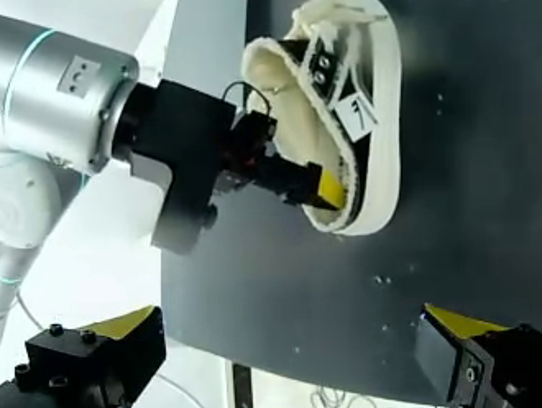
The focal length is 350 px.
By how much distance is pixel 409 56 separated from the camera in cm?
28.1

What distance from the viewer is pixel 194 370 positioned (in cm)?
165.3

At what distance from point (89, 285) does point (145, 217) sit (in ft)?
1.421

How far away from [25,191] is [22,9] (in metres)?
1.945

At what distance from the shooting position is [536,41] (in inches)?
7.06

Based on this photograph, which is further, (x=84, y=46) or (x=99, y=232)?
(x=99, y=232)

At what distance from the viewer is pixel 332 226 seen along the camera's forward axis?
0.282 m

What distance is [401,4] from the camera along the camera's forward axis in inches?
11.47

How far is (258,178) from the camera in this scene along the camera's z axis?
278 mm

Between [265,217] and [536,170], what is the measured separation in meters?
0.324

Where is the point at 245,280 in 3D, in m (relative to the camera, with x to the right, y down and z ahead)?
(-0.036, 0.105, 0.469)

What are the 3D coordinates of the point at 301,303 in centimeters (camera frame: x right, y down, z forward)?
(3.2, 10.9, 36.7)

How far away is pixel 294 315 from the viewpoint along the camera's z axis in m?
0.375

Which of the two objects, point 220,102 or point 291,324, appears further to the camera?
point 291,324

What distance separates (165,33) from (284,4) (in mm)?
347

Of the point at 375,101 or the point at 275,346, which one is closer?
the point at 375,101

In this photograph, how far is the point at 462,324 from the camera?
88mm
